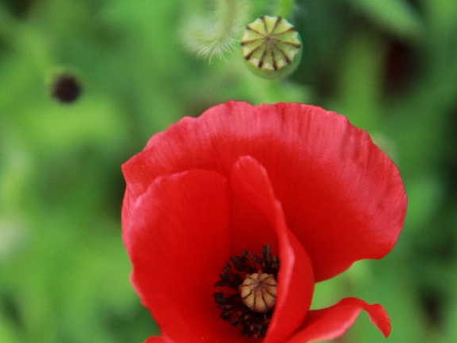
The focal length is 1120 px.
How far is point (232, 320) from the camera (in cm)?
25.6
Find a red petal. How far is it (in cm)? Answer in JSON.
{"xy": [298, 171], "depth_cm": 22.6}
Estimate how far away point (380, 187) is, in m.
0.22
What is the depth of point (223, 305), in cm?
25.4
